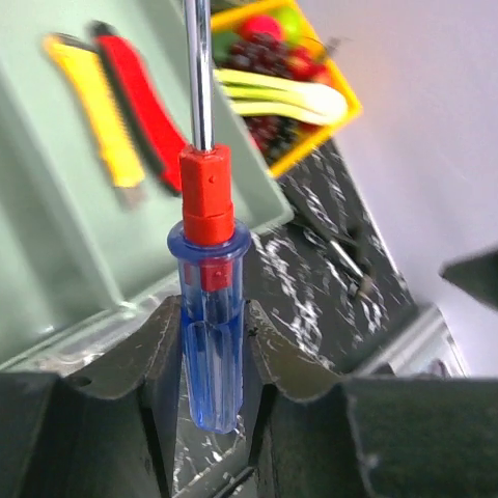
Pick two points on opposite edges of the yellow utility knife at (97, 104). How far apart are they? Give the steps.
Physical size ≈ 13.5 cm
Endpoints: (62, 35), (143, 193)
Size in the image = sqrt((143 - 62)^2 + (193 - 35)^2) = 178 px
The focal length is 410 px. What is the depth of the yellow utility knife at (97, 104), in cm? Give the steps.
Distance from the camera = focal length * physical size / size in the image = 410 * 13.5 / 178 = 31.1 cm
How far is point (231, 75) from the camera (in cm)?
52.5
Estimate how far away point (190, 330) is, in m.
0.135
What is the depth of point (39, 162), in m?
0.254
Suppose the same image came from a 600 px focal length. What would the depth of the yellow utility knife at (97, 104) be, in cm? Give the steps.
Distance from the camera = focal length * physical size / size in the image = 600 * 13.5 / 178 = 45.5 cm
